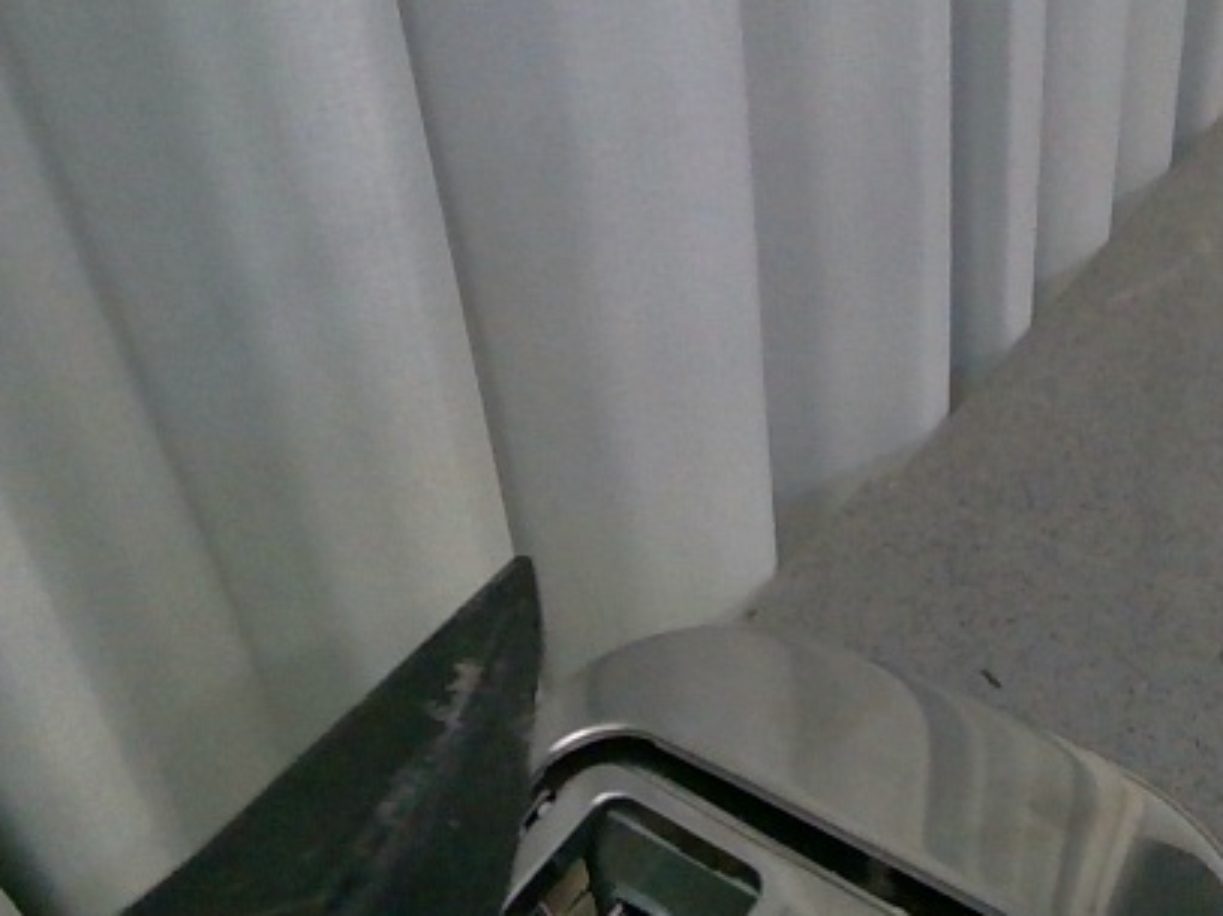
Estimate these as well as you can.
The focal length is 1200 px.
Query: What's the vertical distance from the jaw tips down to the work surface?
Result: The drop is 11.8 in.
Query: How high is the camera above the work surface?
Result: It's 14.6 in up.
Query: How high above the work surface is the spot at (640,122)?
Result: Its height is 9.0 in.
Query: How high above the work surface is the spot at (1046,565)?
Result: Its height is 0.0 in.
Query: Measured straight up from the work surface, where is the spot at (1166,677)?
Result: Its height is 0.0 in.
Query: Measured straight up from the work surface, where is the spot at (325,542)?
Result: It's 5.5 in up.
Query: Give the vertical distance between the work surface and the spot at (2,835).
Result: Its height is 5.5 in.
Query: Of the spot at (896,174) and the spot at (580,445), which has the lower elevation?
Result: It's the spot at (580,445).
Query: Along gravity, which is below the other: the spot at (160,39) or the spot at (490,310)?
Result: The spot at (490,310) is lower.
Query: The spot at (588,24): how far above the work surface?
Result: Its height is 10.4 in.
